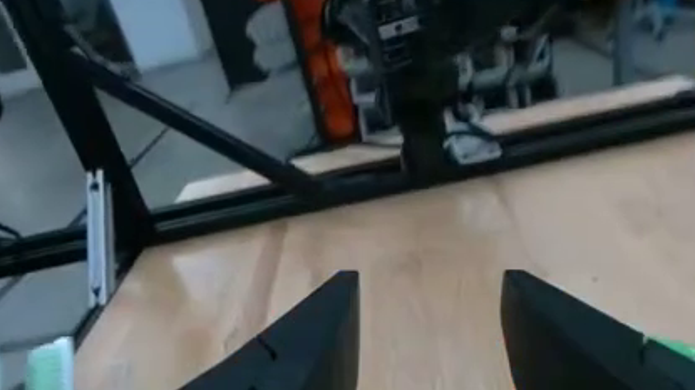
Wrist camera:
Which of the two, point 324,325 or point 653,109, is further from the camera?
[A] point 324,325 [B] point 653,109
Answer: [B]
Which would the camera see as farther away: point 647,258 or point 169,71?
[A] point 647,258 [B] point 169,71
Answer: [B]
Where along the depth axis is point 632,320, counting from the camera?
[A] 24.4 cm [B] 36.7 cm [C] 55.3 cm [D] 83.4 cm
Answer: [B]
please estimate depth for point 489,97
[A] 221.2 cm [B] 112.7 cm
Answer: [A]
